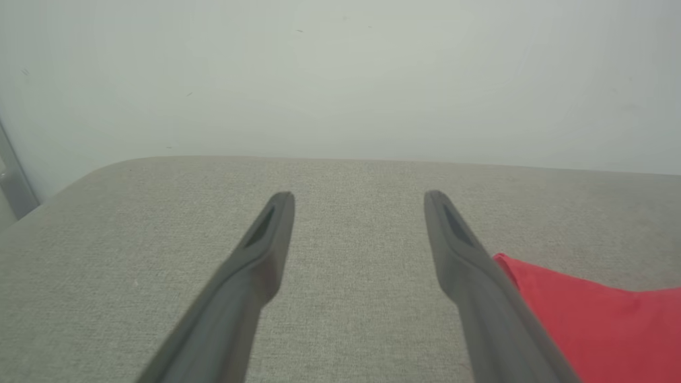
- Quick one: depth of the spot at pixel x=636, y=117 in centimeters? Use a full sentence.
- The scene depth at the spot at pixel x=636, y=117 is 59.3 cm.
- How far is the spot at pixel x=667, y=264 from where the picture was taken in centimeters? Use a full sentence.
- Relative to the camera, the spot at pixel x=667, y=264 sits at a depth of 29.0 cm.
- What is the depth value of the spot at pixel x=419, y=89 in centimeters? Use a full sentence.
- Measured from the camera, the spot at pixel x=419, y=89 is 60.4 cm away.
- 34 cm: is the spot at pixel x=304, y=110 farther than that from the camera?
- Yes.
